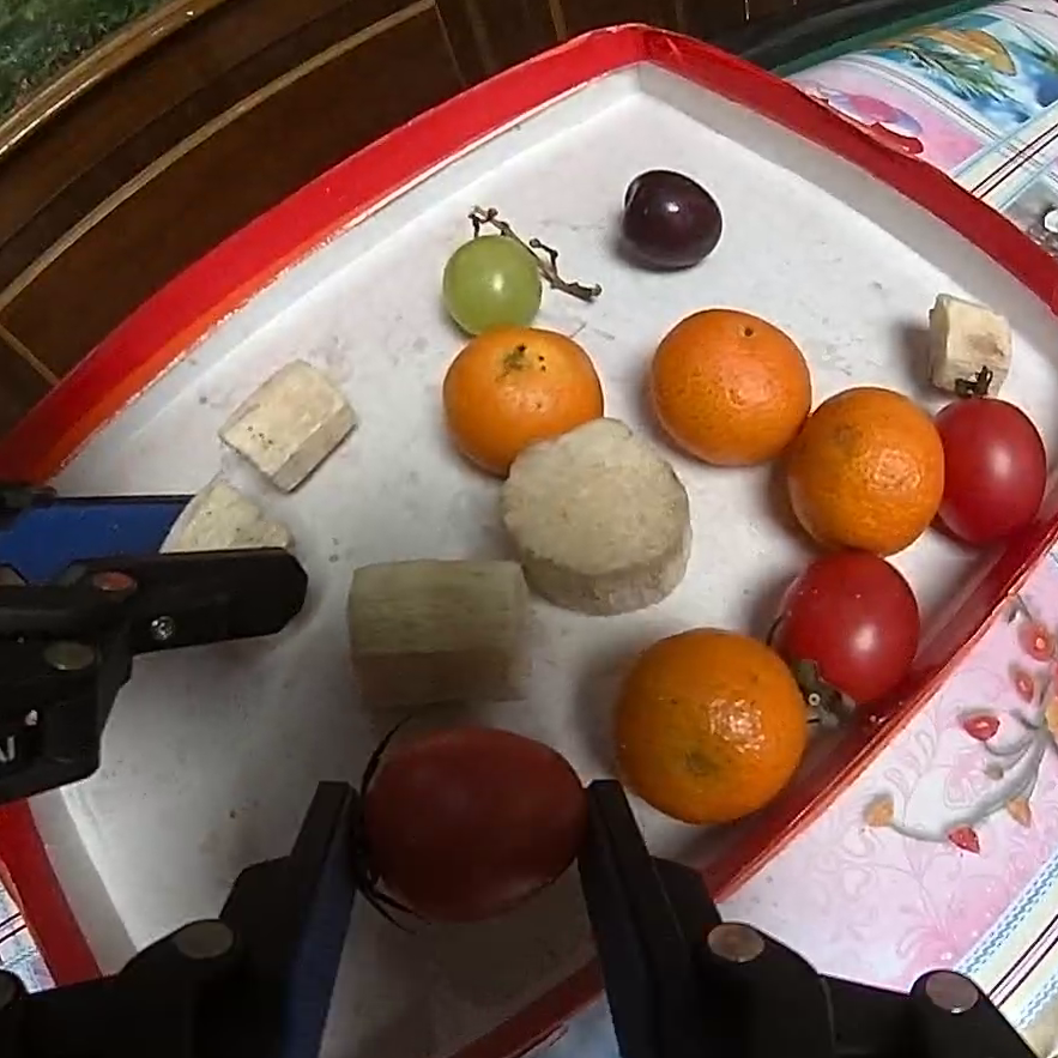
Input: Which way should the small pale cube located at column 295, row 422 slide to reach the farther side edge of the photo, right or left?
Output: right
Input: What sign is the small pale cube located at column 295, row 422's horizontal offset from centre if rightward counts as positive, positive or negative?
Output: negative
